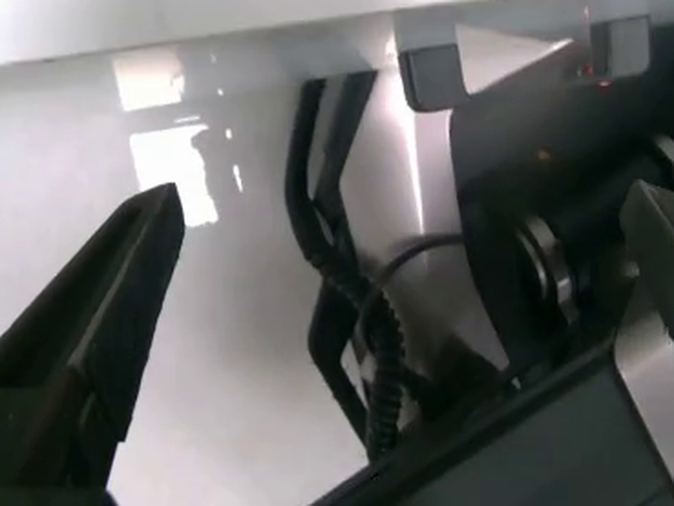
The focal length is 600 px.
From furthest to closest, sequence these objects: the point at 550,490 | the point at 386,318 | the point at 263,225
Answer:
the point at 263,225
the point at 386,318
the point at 550,490

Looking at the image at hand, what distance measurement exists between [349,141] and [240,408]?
0.400m

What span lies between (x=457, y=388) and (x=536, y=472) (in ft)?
0.750

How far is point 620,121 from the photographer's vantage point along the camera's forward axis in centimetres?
52.3

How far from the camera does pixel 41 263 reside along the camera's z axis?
0.613m

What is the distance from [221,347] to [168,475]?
0.175 meters

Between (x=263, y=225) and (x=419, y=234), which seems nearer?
(x=419, y=234)

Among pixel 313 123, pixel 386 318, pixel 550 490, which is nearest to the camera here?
pixel 550 490

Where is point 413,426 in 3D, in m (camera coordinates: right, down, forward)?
(0.059, 0.135, 0.464)

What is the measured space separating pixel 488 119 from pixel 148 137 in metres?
0.334

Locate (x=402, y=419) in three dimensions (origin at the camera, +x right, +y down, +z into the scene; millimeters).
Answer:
(50, 129, 466)

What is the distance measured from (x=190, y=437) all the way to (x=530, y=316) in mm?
421

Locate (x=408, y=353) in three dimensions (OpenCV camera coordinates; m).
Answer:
(0.056, 0.080, 0.475)

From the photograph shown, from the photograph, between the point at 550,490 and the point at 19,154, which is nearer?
the point at 550,490

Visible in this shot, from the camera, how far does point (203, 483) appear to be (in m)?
0.732

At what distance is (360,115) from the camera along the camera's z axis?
1.444 feet

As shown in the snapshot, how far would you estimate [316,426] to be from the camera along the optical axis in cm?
75.0

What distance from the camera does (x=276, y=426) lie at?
0.732m

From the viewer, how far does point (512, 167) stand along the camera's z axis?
498mm

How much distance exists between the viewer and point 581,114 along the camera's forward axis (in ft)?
1.619

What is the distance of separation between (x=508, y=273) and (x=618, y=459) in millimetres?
271

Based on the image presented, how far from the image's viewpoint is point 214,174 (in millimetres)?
625

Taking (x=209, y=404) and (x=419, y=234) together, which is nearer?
(x=419, y=234)
